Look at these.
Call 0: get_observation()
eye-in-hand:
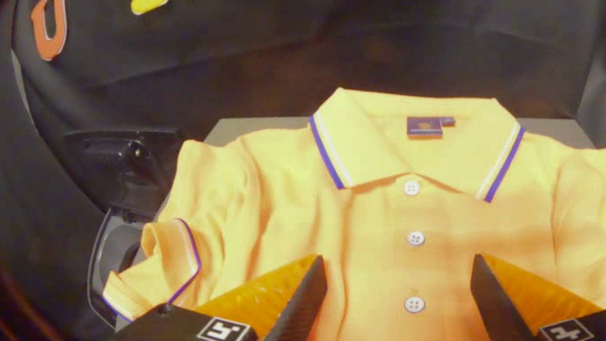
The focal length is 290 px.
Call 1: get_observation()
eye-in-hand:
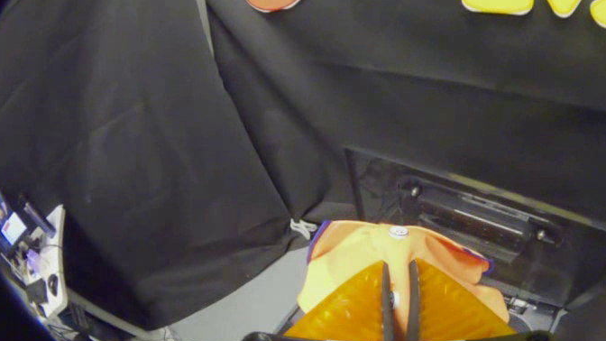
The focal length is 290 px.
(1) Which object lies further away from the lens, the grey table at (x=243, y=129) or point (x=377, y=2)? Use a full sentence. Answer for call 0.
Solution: Of the grey table at (x=243, y=129) and point (x=377, y=2), the camera is farther from point (x=377, y=2).
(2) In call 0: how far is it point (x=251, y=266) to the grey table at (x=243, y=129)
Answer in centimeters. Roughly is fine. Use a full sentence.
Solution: The distance from point (x=251, y=266) to the grey table at (x=243, y=129) is 15 cm.
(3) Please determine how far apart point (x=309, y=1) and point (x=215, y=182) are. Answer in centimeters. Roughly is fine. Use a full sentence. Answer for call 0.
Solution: The distance from point (x=309, y=1) to point (x=215, y=182) is 42 cm.
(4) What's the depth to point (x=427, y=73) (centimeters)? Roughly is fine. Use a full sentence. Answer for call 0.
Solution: Point (x=427, y=73) has a depth from the camera of 50 cm.
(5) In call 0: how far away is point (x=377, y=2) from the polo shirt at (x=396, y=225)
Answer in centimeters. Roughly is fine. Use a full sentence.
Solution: Going straight from the polo shirt at (x=396, y=225) to point (x=377, y=2) covers 45 cm.
